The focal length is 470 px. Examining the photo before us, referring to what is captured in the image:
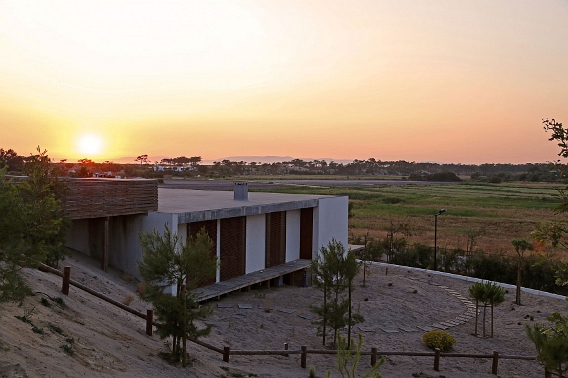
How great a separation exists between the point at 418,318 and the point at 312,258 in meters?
6.59

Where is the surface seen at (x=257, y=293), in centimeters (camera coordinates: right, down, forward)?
(-117, 455, 2052)

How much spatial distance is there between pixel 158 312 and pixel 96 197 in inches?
266

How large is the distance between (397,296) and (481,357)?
772 centimetres

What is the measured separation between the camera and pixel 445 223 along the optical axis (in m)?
51.5

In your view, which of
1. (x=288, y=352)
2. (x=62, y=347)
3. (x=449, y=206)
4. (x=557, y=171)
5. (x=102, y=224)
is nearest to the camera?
(x=557, y=171)

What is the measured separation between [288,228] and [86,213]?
1053 cm

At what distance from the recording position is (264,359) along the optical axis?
44.1 feet

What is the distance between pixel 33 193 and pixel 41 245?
5.61 metres

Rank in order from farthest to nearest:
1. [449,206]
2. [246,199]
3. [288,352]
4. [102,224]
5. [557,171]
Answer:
[449,206] → [246,199] → [102,224] → [288,352] → [557,171]

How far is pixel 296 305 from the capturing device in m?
19.7

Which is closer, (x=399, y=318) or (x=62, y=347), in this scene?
(x=62, y=347)

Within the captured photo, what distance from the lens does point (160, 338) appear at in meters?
10.8

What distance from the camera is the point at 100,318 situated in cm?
1165

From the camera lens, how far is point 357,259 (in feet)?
92.7

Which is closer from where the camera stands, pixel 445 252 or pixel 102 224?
pixel 102 224

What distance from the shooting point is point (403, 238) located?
115ft

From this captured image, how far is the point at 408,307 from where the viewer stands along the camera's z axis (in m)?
20.6

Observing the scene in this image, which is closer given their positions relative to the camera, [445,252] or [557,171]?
[557,171]

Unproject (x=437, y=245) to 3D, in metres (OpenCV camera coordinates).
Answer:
(11.79, 4.36, 36.06)

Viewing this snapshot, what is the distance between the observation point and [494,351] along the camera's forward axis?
1500 cm

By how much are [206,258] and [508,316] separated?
15.8 metres

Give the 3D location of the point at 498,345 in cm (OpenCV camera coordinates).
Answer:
(773, 563, 1691)
